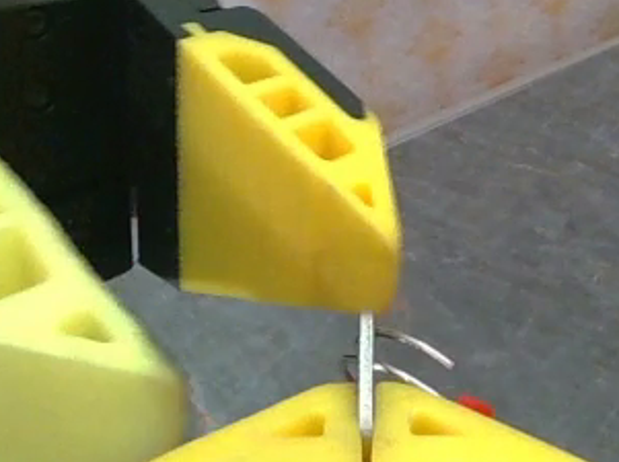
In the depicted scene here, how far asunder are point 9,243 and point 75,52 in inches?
2.61

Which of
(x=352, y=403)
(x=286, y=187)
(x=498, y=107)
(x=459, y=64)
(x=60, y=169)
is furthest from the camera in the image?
(x=459, y=64)

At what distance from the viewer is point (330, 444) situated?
0.079 metres

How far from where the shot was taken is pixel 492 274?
57.8 centimetres

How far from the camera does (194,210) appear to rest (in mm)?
172

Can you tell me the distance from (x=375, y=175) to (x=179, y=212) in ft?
0.164

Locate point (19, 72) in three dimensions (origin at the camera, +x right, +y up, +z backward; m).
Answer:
(-0.056, 0.031, -0.157)

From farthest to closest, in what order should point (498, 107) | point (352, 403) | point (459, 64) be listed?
point (459, 64) > point (498, 107) > point (352, 403)

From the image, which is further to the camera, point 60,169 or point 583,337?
point 583,337

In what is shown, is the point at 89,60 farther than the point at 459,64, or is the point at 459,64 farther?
the point at 459,64

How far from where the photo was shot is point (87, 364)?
100 mm

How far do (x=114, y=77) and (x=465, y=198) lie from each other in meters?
0.499

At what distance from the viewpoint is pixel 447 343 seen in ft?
1.788

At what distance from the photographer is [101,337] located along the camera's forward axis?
0.105 meters

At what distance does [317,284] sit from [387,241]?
2.1 cm

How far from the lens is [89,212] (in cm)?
18.2

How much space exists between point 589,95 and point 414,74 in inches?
6.79

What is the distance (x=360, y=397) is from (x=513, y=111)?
2.165 ft

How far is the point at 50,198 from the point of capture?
0.174m

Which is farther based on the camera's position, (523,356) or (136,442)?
(523,356)

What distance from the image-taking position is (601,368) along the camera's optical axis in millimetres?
503

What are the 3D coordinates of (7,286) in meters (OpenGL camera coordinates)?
(-0.040, -0.007, -0.111)

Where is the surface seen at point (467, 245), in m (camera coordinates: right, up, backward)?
(0.119, -0.010, -0.605)
